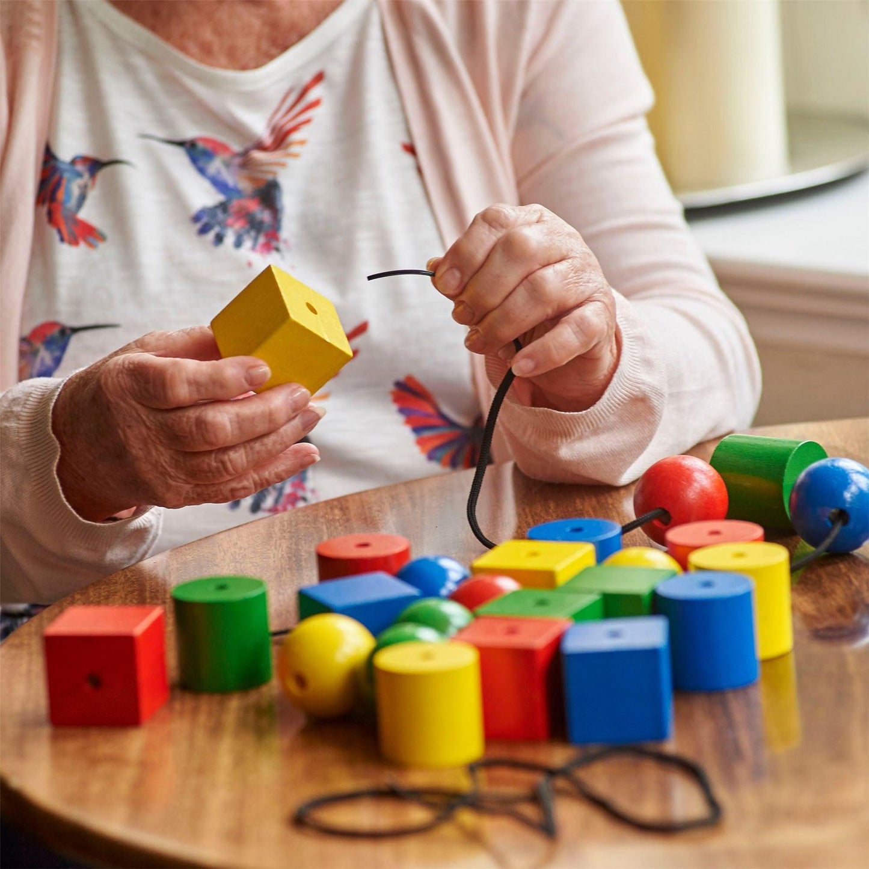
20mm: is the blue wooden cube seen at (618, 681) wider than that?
Yes.

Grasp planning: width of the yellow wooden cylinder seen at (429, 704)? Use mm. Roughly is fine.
Around 42mm.

